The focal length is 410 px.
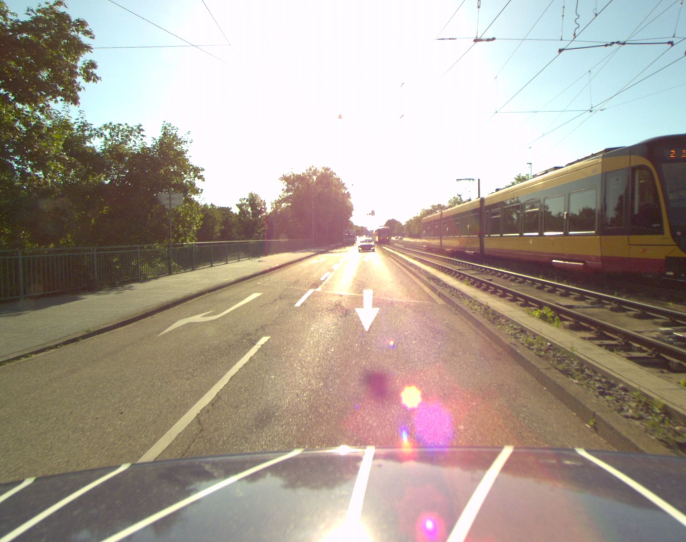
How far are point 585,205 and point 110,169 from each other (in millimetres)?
19114

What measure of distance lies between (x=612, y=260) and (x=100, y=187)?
58.3 feet

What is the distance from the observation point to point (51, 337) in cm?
777

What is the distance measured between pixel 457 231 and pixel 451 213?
8.02ft

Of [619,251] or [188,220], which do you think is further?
[188,220]

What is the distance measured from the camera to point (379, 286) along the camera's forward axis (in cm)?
1343

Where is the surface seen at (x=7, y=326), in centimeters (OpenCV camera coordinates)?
(-660, 106, 870)

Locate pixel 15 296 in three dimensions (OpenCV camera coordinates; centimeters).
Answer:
(-848, 62, 1135)

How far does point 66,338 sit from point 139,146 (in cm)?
1376

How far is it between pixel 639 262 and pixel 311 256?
2847 cm

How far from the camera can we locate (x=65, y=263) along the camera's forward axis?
1227 cm

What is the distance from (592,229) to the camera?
1145 centimetres

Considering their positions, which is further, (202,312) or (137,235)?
(137,235)

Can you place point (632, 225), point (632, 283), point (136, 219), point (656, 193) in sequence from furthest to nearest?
point (136, 219)
point (632, 283)
point (632, 225)
point (656, 193)

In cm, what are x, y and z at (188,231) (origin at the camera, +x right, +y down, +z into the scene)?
(-756, -199, 2080)

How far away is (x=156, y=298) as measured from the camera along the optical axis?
1188 centimetres

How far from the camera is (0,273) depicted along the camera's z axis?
1130 centimetres

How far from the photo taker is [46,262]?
12442 mm

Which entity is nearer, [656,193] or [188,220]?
[656,193]

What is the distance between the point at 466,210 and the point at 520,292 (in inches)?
522

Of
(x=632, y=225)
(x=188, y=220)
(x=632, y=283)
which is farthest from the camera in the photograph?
(x=188, y=220)

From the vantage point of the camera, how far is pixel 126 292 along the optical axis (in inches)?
522

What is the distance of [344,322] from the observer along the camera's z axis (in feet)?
26.7
